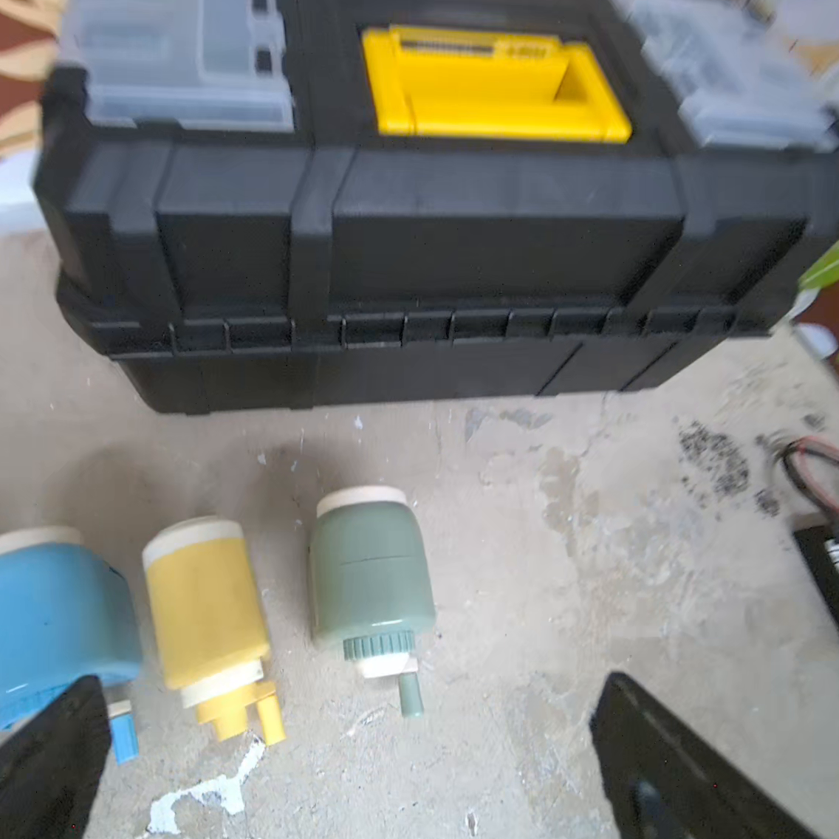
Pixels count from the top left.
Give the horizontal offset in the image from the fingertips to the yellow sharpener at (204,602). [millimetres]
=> left by 66
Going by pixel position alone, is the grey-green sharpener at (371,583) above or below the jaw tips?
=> above
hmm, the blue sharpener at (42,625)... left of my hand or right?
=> left
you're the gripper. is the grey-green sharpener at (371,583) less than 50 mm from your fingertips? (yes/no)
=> no
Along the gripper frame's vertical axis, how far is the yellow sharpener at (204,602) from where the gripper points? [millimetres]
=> down by 73
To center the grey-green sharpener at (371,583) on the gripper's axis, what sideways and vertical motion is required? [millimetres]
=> right by 6, down by 75
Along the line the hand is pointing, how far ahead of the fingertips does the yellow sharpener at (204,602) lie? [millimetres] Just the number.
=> 96
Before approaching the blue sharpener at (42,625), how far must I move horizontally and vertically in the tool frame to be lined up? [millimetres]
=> left by 129, down by 72
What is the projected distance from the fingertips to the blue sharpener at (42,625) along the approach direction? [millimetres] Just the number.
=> 83
